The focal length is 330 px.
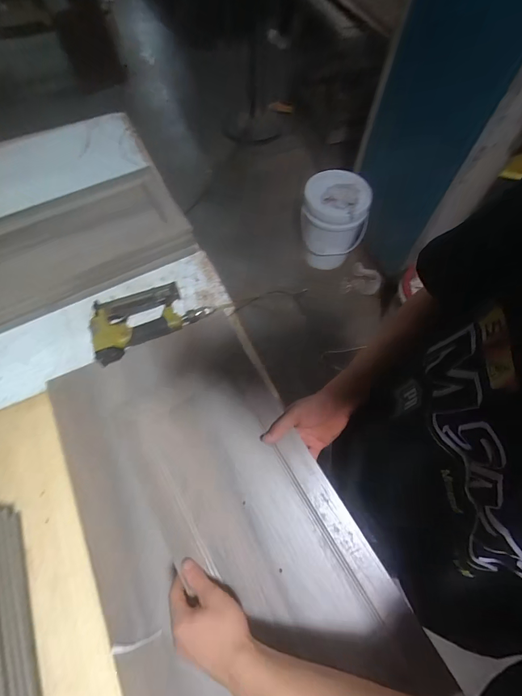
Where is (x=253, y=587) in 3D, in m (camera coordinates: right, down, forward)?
(-0.009, 0.315, 0.440)

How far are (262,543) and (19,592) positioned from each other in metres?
0.369

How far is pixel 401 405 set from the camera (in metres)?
0.391

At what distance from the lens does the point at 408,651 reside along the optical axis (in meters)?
0.407

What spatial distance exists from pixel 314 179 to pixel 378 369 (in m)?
1.483

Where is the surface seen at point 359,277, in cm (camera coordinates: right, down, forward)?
(55.8, -40.0, 189.7)

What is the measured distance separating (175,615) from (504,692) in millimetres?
329

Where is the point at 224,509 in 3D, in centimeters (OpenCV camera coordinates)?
(-5.2, 22.8, 47.4)

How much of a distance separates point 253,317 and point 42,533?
1.256 m

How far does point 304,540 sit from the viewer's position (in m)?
0.459

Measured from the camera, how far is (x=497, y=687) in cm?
28.1

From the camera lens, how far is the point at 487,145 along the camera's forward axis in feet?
3.620

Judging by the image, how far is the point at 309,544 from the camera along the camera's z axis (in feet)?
1.501

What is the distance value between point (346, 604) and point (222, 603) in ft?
0.536

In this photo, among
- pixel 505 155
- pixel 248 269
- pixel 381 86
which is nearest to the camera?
pixel 505 155

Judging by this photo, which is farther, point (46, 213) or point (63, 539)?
point (46, 213)

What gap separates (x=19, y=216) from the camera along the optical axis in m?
0.752

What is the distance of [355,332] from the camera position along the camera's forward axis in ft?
5.520

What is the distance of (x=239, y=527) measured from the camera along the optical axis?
0.467m

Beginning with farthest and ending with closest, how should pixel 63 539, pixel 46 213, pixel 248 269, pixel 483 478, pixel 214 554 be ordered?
pixel 248 269, pixel 46 213, pixel 63 539, pixel 214 554, pixel 483 478

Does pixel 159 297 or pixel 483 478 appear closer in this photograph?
pixel 483 478

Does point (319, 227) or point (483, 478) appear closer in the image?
point (483, 478)

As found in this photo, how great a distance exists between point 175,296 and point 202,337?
112mm
